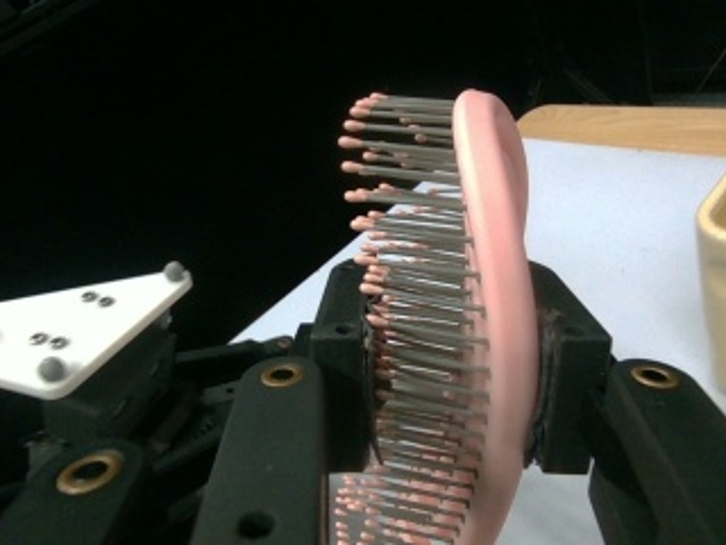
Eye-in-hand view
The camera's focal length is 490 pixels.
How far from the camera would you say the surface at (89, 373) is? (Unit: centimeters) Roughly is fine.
That's 15 cm.
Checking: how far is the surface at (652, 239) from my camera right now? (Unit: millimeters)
Roughly 324 mm from the viewpoint.
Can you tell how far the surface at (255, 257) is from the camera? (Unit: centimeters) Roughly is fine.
Its depth is about 117 cm.
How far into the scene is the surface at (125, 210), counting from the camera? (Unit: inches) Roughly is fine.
39 in, roughly.
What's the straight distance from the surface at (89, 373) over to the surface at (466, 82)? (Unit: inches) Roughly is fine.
53 in or so.
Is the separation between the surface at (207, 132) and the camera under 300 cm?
yes
